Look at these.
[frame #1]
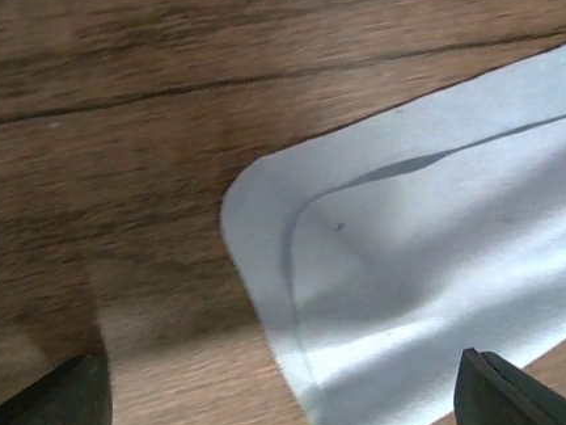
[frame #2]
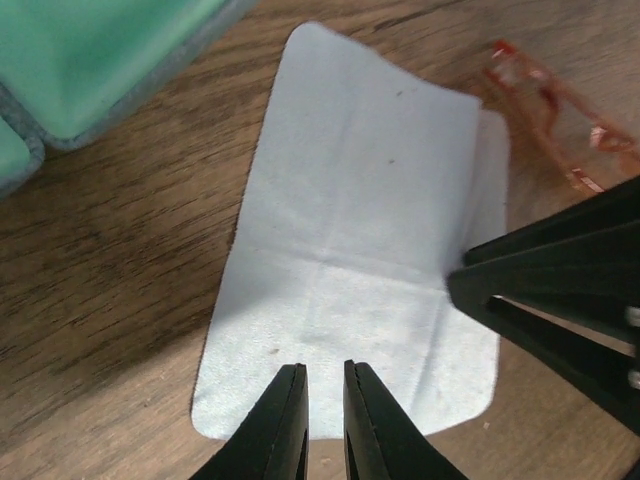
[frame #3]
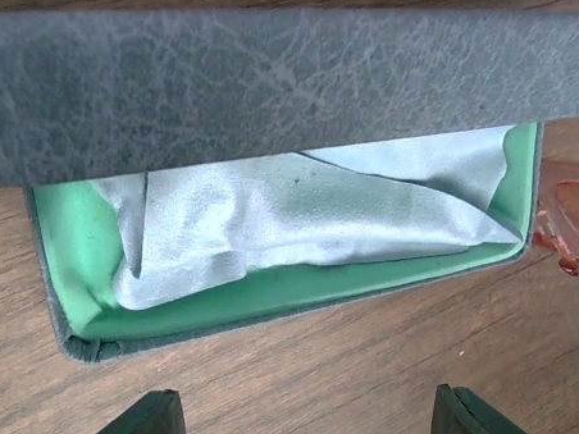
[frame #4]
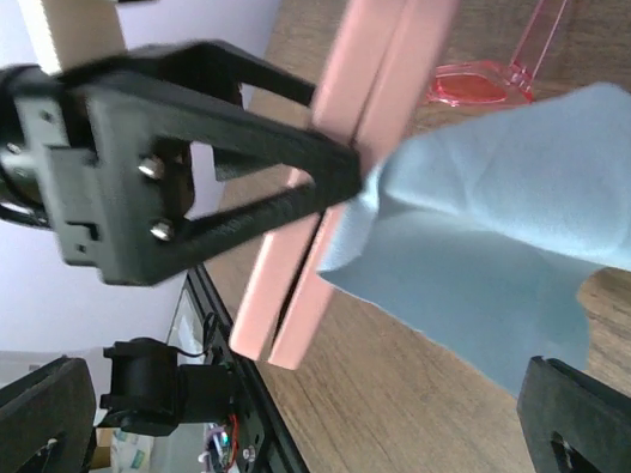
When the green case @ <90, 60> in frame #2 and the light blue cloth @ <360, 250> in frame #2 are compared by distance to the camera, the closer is the green case.
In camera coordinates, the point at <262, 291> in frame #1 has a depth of 9.9 centimetres.
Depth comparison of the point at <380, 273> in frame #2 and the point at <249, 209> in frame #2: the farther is the point at <380, 273> in frame #2.
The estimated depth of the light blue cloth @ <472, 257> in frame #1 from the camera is 10.5 centimetres.
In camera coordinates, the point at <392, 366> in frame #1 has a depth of 11.2 centimetres.
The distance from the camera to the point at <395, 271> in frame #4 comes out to 16.5 centimetres.
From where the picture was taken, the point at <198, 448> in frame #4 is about 61.4 centimetres away.
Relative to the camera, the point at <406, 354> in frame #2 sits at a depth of 15.5 centimetres.
